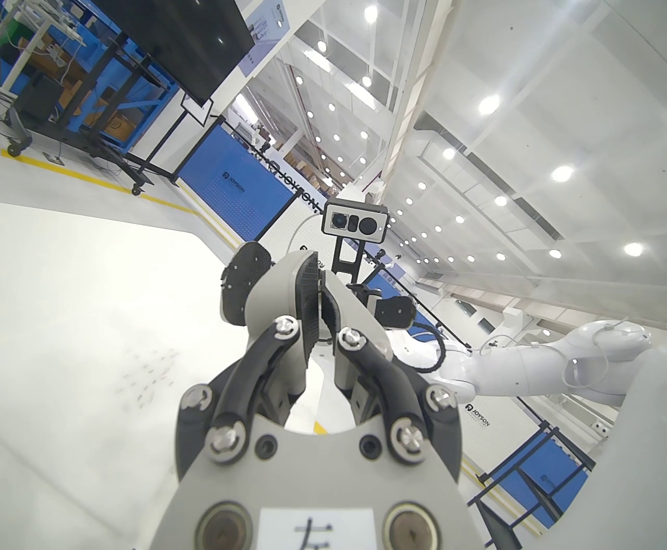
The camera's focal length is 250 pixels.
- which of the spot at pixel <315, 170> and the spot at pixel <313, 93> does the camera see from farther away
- The spot at pixel <315, 170>.
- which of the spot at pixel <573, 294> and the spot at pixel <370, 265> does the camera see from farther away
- The spot at pixel <573, 294>.
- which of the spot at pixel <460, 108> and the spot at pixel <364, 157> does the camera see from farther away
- The spot at pixel <364, 157>.
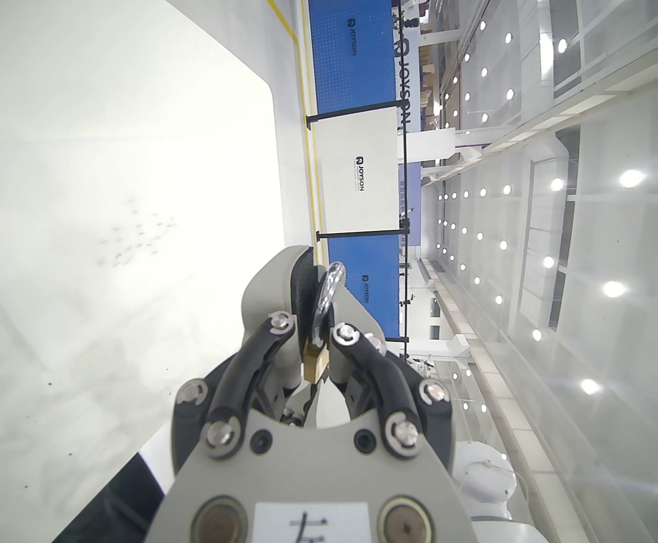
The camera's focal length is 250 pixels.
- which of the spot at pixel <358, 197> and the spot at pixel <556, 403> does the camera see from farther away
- The spot at pixel <556, 403>.
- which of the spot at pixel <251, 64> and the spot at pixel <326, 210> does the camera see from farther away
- The spot at pixel <326, 210>.
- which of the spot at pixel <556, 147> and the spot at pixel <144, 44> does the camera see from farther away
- The spot at pixel <556, 147>.
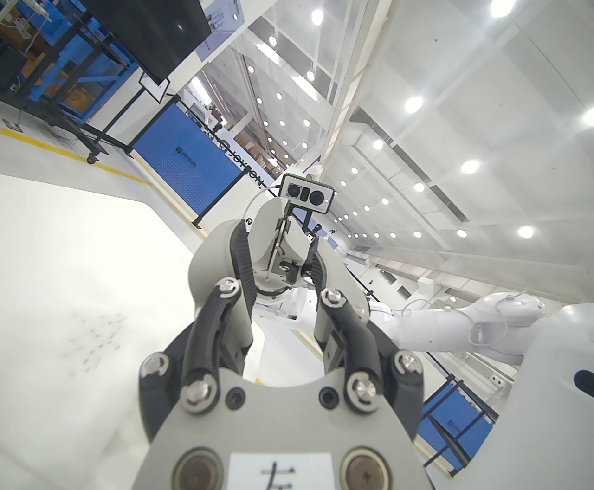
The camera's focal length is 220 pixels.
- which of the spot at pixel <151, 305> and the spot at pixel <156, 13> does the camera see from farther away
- The spot at pixel <156, 13>.
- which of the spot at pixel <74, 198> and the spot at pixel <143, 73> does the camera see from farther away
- The spot at pixel <143, 73>.
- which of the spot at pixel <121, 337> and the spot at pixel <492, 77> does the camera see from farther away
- The spot at pixel <492, 77>.
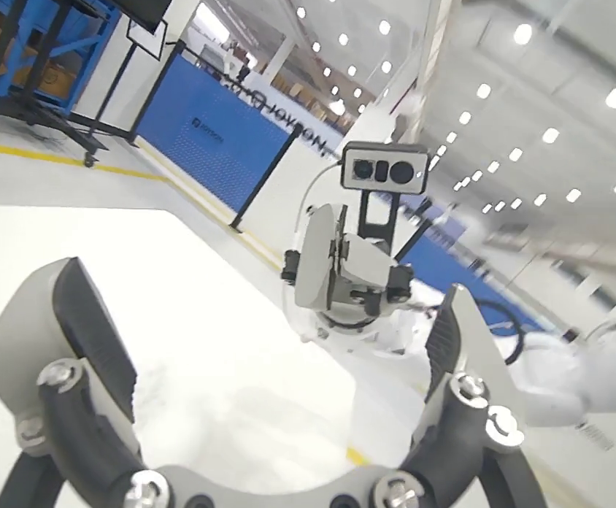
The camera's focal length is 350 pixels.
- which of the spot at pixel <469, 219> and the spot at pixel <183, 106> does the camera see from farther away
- The spot at pixel <469, 219>.
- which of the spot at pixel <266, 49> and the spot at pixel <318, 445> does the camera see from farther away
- The spot at pixel <266, 49>.
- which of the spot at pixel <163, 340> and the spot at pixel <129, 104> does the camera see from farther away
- The spot at pixel <129, 104>.
